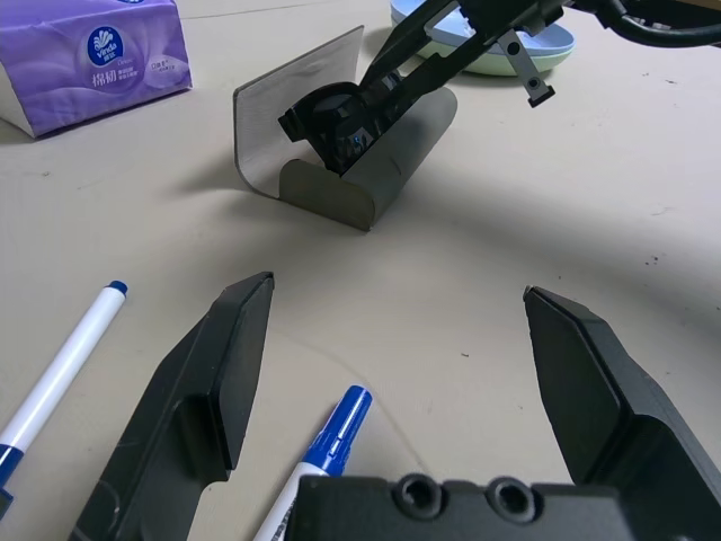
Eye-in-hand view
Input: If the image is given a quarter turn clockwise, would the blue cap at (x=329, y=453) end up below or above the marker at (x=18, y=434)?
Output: Below
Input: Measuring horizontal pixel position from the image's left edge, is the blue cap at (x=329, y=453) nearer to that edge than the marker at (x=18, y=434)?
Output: No
